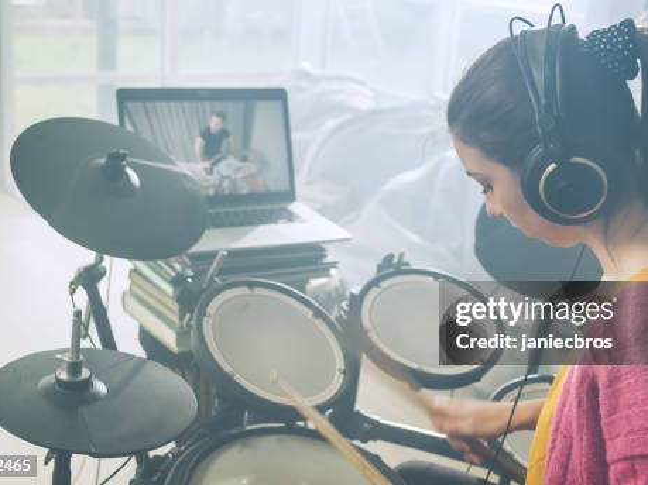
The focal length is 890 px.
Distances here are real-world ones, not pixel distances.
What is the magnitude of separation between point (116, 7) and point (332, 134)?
1.25 meters

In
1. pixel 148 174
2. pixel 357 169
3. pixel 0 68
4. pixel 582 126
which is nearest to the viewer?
pixel 582 126

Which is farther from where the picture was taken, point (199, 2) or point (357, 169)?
point (199, 2)

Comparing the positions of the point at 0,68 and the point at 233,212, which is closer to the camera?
the point at 233,212

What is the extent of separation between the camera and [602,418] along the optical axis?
725mm

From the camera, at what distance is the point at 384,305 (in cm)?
144

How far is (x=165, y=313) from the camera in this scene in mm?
1693

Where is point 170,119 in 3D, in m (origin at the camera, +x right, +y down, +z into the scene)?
(-0.33, -0.26, 1.91)

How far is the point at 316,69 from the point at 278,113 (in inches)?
69.7

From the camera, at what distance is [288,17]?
391 cm

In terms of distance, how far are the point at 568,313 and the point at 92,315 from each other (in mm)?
826

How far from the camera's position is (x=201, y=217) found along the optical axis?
1416 mm

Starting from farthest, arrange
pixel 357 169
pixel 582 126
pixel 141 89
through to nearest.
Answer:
pixel 357 169 > pixel 141 89 > pixel 582 126

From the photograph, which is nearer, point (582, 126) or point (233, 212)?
point (582, 126)

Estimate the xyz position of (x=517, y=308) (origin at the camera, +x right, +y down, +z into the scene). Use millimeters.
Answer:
(362, 123, 1651)

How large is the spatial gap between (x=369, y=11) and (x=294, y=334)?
2.39 m

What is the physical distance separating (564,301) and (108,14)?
9.36ft

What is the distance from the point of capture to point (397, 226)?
9.01 feet

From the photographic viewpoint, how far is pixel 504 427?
45.3 inches

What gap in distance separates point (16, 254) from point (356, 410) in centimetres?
199

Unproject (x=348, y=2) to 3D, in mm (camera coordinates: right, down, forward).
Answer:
(97, -968, 3573)

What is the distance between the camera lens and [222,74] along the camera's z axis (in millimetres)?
3925

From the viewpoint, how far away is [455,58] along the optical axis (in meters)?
3.03
